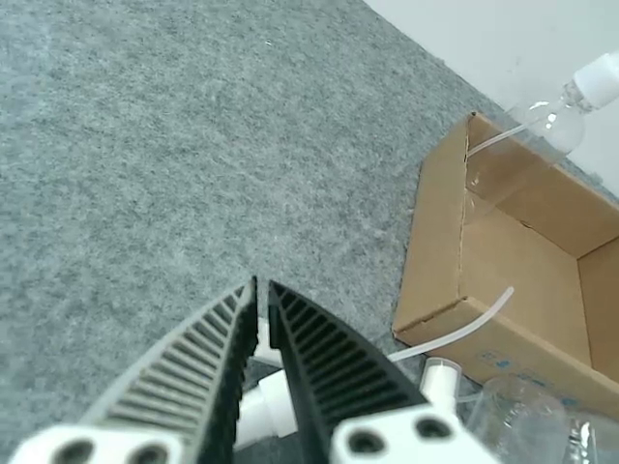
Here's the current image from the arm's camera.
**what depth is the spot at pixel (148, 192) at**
I'd estimate 25.1cm.

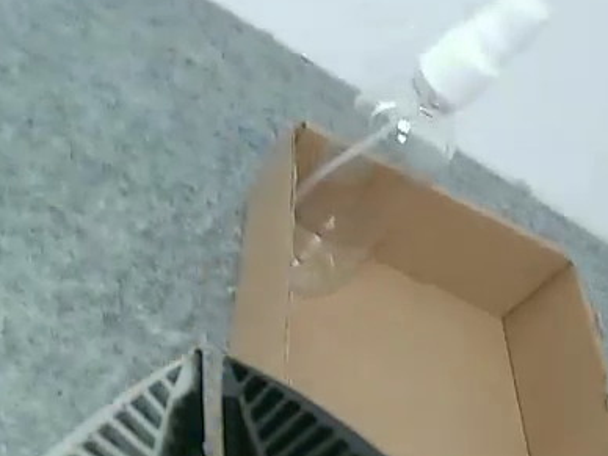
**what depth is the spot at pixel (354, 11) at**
I'd estimate 43.4cm.

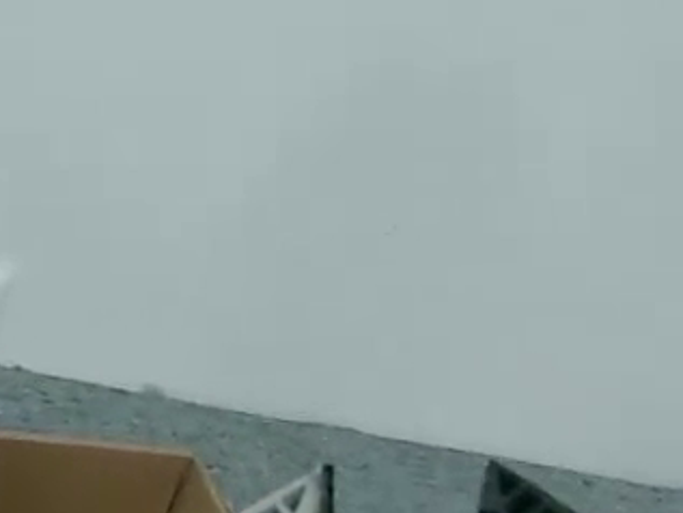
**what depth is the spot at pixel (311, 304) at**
I'd estimate 68.7cm.

